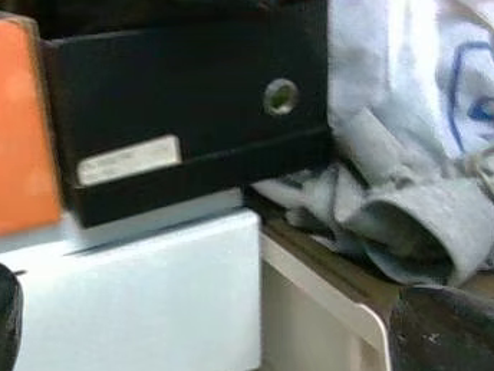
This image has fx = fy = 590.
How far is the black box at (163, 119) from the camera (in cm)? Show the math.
True size ≈ 19.0 cm
Opposite edges: (54, 137), (327, 93)
Size in the image = √((327 - 54)² + (137 - 93)²) = 277 px
Depth = focal length · true size / size in the image = 590 · 19.0 / 277 = 40.5 cm
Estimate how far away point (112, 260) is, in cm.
41.3
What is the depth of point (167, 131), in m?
0.38
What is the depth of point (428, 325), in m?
0.09
